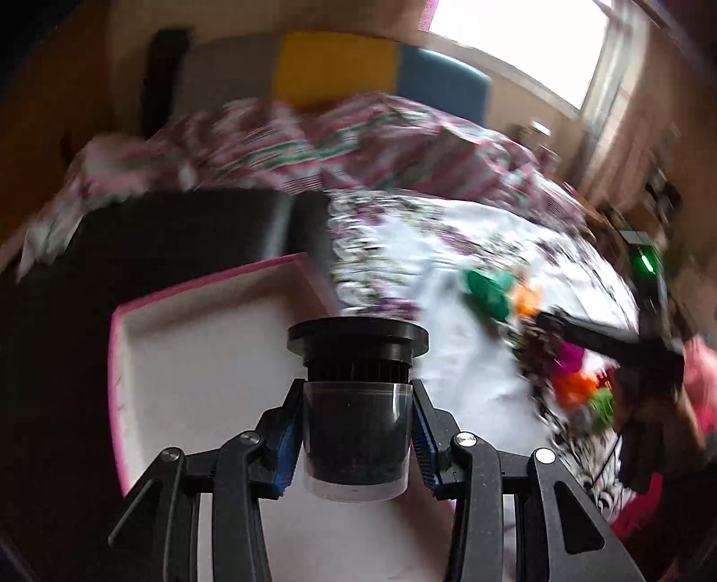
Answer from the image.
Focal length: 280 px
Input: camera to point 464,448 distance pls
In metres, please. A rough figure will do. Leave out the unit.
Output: 0.07
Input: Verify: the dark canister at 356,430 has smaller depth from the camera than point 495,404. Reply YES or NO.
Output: YES
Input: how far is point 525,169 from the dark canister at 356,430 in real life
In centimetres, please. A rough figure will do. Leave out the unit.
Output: 73
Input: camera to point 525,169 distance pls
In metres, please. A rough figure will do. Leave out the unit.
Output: 0.53
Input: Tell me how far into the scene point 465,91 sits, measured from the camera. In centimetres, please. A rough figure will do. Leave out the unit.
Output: 69
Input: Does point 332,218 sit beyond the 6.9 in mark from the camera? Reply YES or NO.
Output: YES
